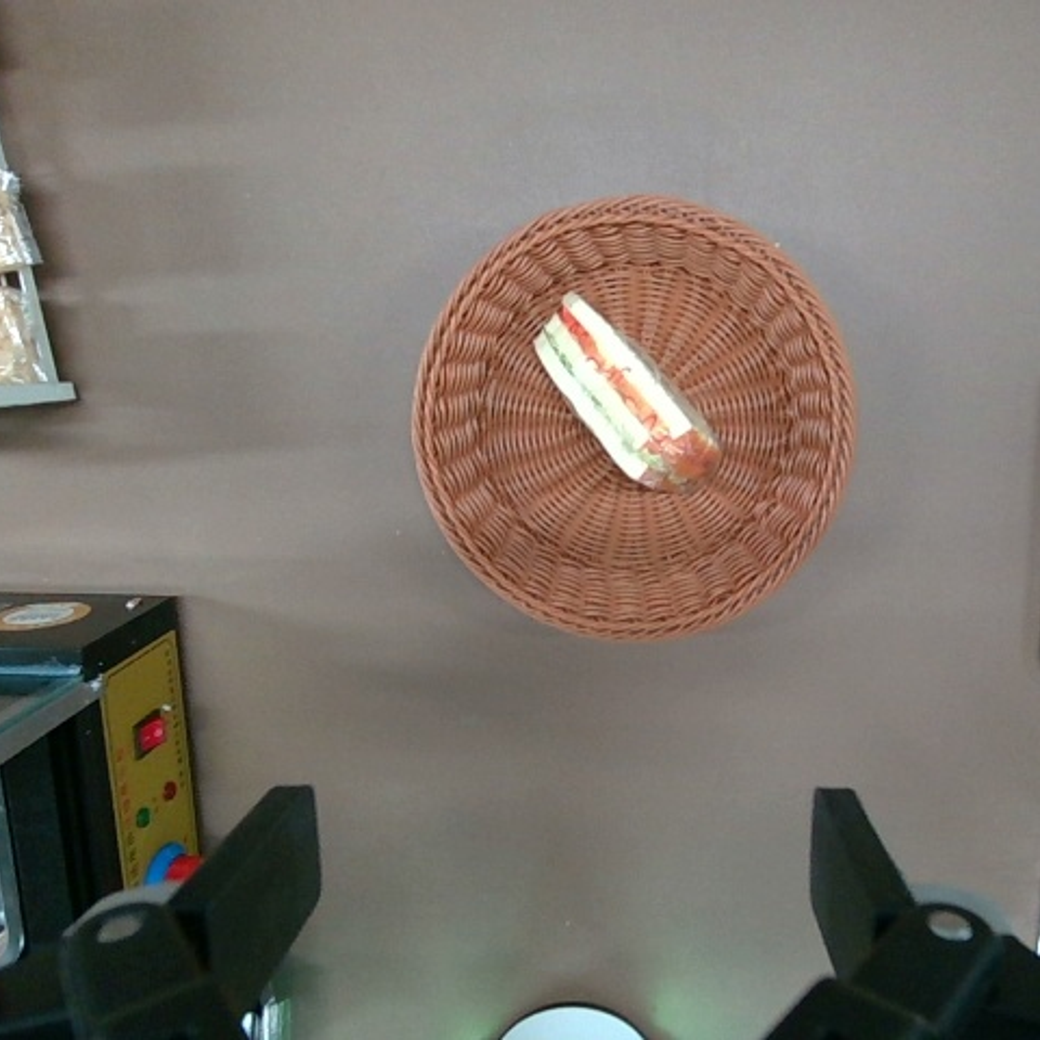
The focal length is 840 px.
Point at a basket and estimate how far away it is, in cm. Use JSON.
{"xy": [501, 521], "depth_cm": 60.8}
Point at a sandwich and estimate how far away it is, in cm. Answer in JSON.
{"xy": [625, 395], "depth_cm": 50.4}
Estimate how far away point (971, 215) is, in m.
0.584
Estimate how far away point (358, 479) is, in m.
0.618
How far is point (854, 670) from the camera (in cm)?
65.4
